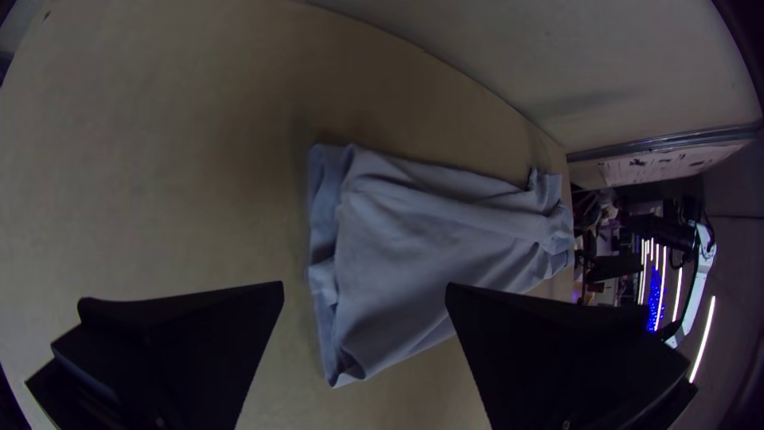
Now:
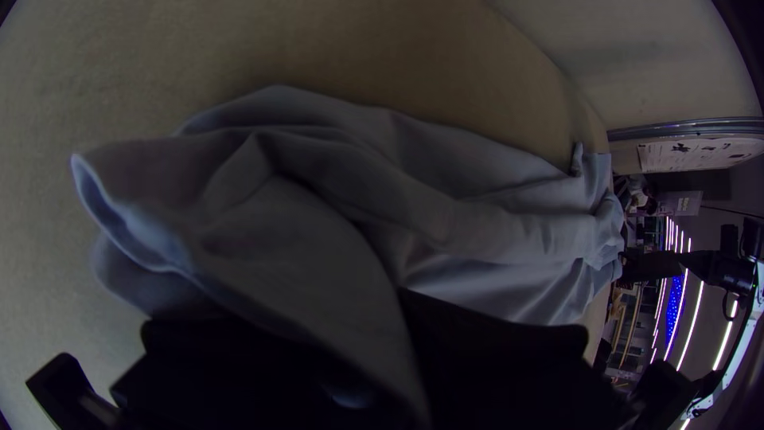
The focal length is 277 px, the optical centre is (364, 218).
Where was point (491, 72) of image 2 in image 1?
[477, 132]
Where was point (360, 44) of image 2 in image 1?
[422, 126]
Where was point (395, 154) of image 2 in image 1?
[440, 180]
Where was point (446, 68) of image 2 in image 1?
[456, 134]
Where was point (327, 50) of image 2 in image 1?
[411, 130]
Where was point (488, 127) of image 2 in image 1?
[475, 165]
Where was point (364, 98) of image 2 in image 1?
[425, 154]
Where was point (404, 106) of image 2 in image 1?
[440, 157]
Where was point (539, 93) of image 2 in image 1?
[506, 139]
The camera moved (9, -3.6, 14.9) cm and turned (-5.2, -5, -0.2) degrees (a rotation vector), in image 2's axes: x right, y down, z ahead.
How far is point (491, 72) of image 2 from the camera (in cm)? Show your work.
Match in image 1: (477, 132)
Lens distortion: too large to triangulate
Depth ≈ 18.3 cm
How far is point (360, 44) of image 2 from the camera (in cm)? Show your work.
Match in image 1: (422, 126)
Lens distortion: too large to triangulate
Depth ≈ 12.2 cm
